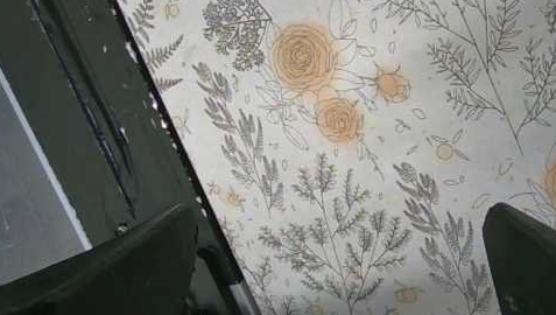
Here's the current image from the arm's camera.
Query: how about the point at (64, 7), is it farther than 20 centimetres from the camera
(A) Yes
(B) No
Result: A
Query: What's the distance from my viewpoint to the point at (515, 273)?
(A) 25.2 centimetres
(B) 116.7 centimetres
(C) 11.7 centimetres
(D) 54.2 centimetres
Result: C
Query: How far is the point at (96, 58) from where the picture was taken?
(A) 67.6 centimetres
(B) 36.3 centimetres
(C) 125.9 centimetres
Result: B
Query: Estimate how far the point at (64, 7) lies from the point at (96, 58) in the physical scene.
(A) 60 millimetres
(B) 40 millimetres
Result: B
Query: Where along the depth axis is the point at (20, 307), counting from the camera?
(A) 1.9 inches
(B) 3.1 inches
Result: B
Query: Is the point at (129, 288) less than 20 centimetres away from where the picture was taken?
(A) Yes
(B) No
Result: A
